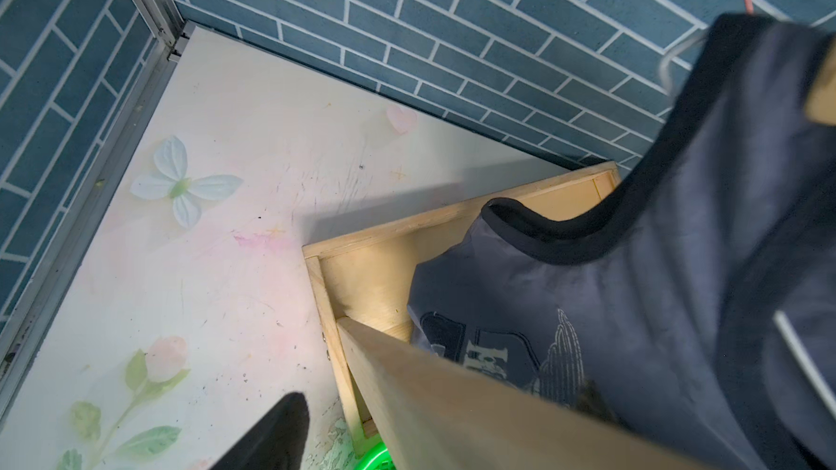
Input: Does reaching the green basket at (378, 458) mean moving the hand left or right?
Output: left
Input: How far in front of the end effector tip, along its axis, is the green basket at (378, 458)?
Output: 12.4 centimetres
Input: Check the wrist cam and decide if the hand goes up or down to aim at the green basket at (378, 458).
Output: down
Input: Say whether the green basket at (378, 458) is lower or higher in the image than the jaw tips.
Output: lower
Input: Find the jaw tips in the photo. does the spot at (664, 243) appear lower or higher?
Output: higher
